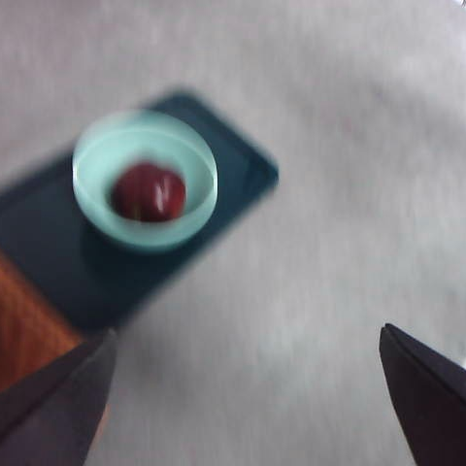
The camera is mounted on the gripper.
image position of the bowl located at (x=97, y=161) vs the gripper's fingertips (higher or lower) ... Higher.
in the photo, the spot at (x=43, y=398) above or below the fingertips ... Below.
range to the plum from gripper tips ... 0.281 meters.
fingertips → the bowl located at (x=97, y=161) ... 0.324 meters.
